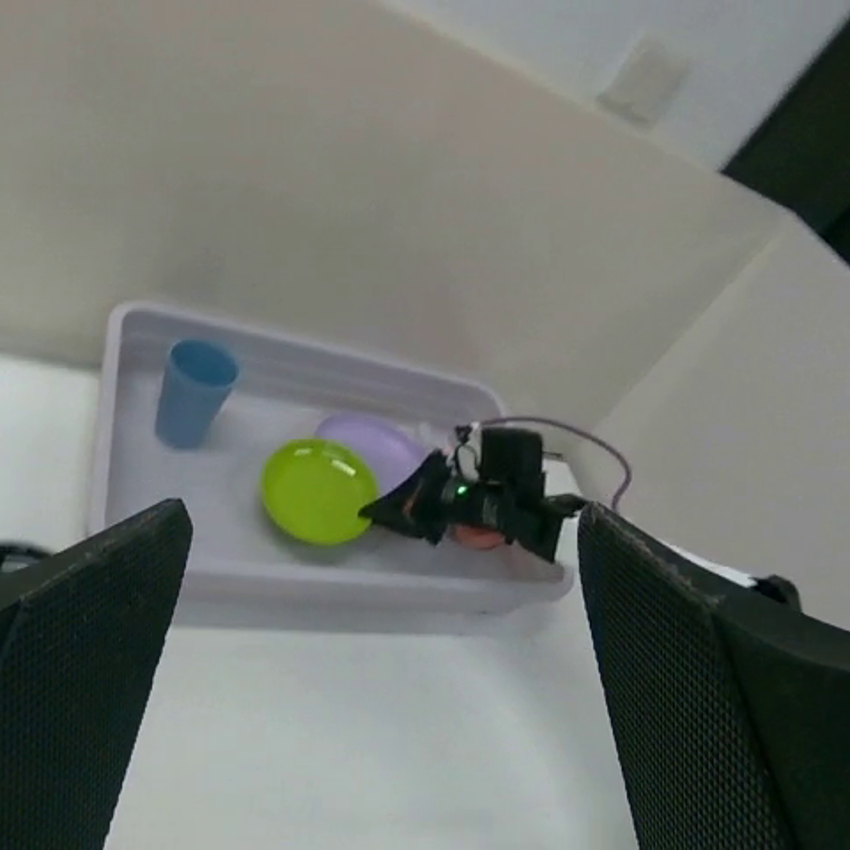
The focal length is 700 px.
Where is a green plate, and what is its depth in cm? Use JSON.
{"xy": [314, 482], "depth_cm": 87.8}
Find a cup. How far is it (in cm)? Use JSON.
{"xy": [200, 370], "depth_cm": 86.5}
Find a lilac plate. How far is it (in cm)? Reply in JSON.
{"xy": [394, 455], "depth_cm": 101.4}
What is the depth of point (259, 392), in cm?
98.0
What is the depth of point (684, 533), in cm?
108.0
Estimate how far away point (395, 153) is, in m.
0.80
